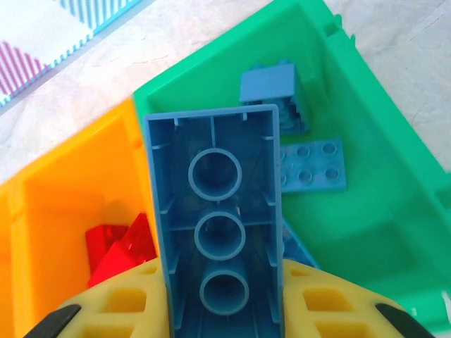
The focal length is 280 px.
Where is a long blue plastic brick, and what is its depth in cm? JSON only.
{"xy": [215, 158], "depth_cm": 7.3}
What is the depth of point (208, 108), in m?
0.195
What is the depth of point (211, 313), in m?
0.076
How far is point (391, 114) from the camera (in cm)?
11.4
